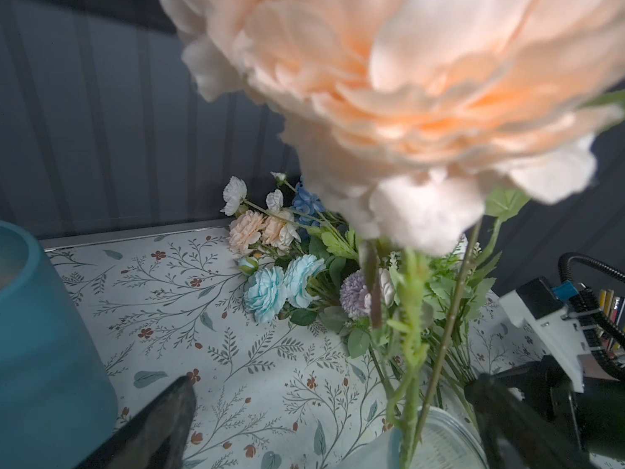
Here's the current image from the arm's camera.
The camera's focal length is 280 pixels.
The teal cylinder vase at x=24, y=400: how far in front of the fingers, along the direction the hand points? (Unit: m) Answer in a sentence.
The remaining forward travel before the fingers are even with the teal cylinder vase at x=24, y=400 is 0.045m.

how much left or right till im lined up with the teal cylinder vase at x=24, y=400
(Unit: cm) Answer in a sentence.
Taken left-right from the claw, the teal cylinder vase at x=24, y=400 is located 17.9cm left.

